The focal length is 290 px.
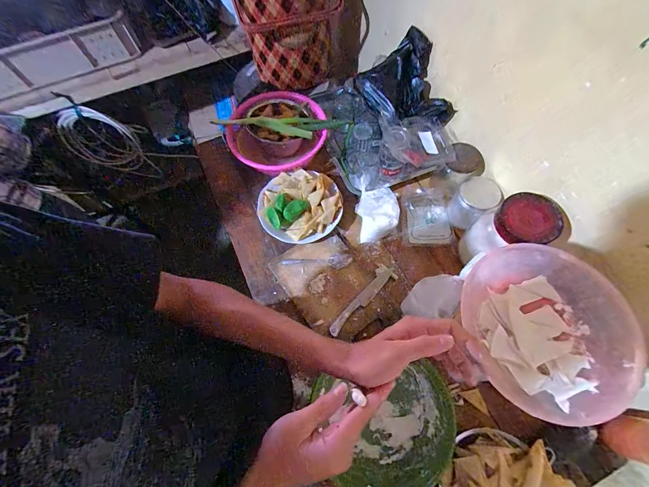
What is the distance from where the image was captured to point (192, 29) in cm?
102.5

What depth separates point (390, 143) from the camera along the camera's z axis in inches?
27.54

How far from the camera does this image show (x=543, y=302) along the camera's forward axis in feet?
1.349

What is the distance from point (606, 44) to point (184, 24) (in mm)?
1171

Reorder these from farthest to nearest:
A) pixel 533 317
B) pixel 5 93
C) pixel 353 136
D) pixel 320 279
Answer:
pixel 5 93
pixel 353 136
pixel 320 279
pixel 533 317

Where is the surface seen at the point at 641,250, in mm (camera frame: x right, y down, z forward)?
(479, 11, 437)

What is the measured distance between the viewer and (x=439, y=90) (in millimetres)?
722

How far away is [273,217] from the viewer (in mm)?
639

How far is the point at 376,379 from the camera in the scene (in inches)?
11.62

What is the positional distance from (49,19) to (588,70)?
4.063ft

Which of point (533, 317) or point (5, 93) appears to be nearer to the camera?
point (533, 317)

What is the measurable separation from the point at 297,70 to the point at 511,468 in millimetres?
1080

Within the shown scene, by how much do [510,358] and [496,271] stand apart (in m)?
0.117

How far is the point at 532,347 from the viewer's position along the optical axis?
1.253 ft

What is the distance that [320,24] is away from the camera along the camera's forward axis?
0.842m

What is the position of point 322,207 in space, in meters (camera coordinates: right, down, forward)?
(-0.004, -0.085, 0.686)

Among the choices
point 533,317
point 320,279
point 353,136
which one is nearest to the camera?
point 533,317

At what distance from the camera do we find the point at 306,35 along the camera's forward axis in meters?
0.833

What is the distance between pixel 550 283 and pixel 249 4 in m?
0.977

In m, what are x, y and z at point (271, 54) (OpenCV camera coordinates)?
(-0.156, -0.551, 0.845)

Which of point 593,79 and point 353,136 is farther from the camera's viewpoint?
point 353,136

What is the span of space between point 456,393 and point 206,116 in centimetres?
146.7

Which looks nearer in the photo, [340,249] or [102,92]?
[340,249]
